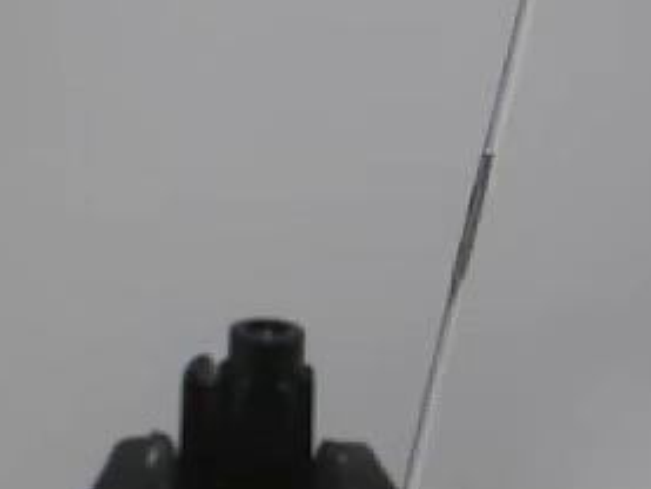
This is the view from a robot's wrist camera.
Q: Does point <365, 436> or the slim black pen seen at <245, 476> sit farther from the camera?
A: point <365, 436>
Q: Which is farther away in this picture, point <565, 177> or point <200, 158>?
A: point <565, 177>
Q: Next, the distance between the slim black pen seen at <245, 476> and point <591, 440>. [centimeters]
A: 39.7
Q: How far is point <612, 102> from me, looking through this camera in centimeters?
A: 41.3
